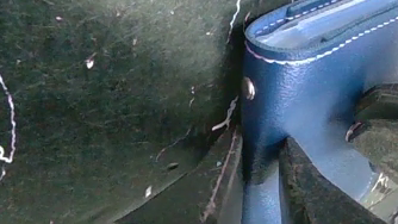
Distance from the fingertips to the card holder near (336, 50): 0.041 m.
